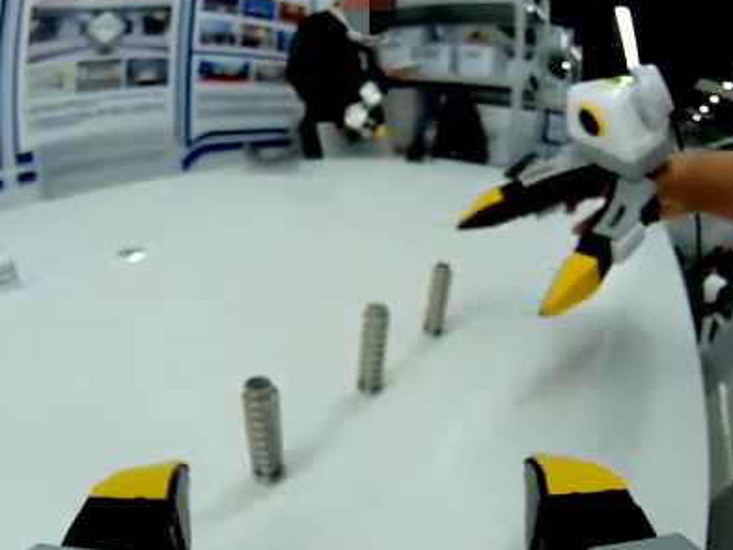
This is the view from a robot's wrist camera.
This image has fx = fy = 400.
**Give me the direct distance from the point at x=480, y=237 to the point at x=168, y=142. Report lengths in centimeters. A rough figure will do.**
Around 91 cm, point to point.

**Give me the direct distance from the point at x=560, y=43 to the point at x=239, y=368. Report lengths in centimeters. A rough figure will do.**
Around 356 cm, point to point.

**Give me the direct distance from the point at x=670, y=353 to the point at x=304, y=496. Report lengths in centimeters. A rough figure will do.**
Around 34 cm, point to point.

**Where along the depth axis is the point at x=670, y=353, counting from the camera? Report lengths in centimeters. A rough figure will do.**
The camera is 29 cm from the point at x=670, y=353.

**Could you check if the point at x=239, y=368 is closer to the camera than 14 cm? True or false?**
False.

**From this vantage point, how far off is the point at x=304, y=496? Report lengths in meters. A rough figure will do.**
The depth is 0.16 m.

